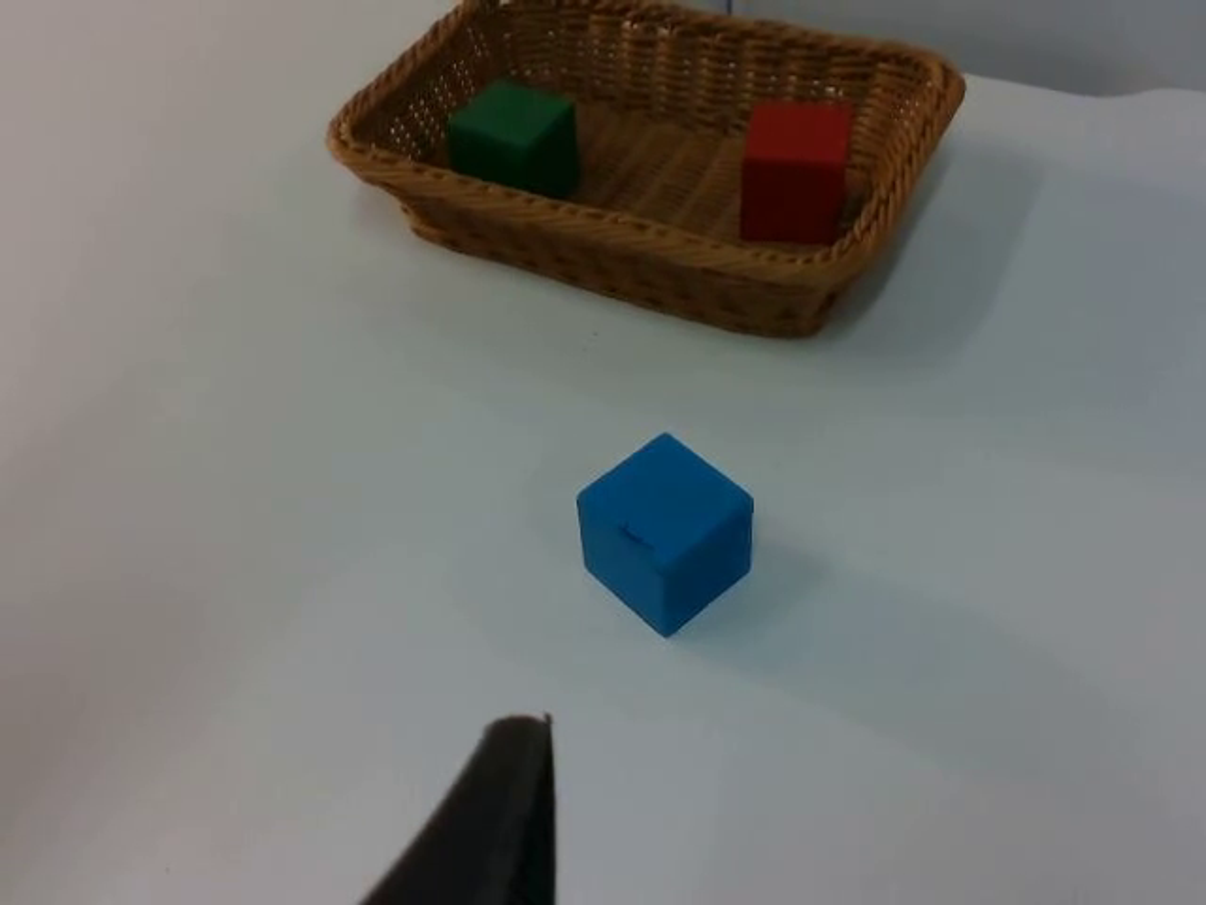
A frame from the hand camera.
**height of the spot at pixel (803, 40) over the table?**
2.5 inches

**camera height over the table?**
15.3 inches

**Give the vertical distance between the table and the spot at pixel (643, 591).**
0.8 inches

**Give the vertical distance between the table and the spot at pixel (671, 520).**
1.9 inches

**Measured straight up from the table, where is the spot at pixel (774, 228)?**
0.8 inches

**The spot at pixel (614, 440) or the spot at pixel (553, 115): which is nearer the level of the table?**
the spot at pixel (614, 440)

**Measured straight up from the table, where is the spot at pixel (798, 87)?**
1.6 inches

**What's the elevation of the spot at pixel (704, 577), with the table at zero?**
0.9 inches

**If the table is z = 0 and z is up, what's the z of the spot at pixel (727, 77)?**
1.6 inches

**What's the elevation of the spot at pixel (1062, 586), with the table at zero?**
0.0 inches

